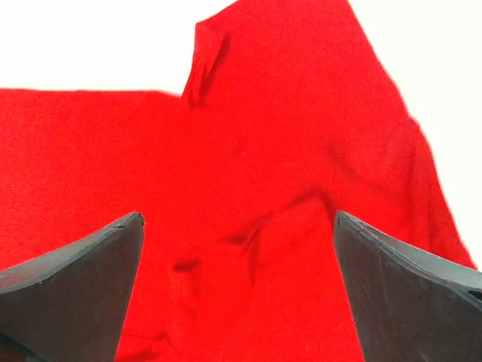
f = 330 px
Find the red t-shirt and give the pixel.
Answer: [284, 136]
